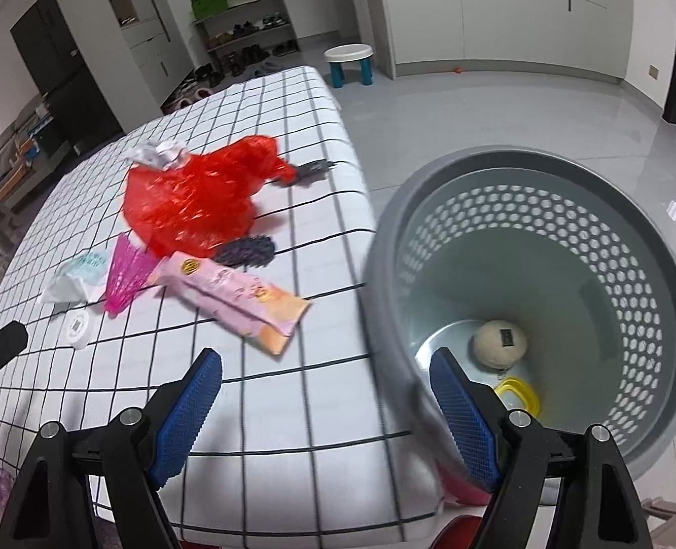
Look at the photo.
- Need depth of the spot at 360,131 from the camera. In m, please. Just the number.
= 1.159
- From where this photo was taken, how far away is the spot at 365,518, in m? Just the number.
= 0.116
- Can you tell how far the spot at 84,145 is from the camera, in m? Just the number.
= 2.077
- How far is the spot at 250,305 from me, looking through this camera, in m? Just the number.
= 0.182
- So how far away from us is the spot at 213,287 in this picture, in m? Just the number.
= 0.191
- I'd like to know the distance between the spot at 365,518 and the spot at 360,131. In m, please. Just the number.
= 1.253
